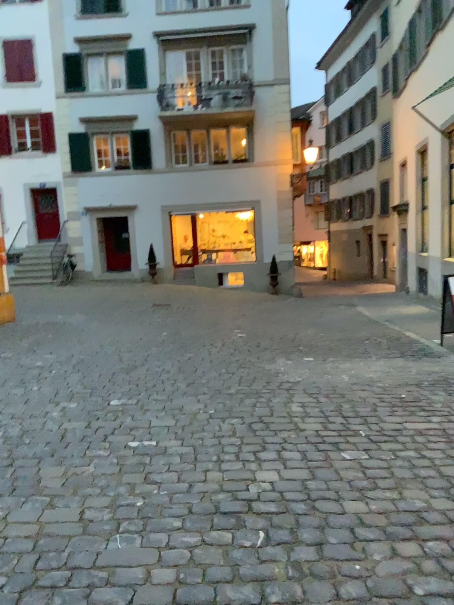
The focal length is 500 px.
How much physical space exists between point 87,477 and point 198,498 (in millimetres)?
686

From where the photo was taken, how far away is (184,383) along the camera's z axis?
4.82 meters

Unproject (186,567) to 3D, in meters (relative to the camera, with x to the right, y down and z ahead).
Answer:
(-0.16, 1.11, 2.05)

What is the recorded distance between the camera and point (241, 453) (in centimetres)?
318

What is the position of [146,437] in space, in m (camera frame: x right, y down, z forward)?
(-0.55, 0.98, 3.45)

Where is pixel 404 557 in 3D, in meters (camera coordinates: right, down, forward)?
(0.75, 1.11, 2.12)

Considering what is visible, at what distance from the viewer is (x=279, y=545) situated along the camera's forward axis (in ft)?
7.17

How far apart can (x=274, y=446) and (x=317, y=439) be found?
0.32 m

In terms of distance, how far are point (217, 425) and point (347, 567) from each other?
1.75 m

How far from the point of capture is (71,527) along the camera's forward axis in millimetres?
2334

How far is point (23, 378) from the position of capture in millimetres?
4816

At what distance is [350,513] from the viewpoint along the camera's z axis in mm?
2455

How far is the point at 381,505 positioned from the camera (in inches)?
99.6

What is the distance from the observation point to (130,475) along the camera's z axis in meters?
2.87

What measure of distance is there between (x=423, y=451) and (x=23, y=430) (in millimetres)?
2739

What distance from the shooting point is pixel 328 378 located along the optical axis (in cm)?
495
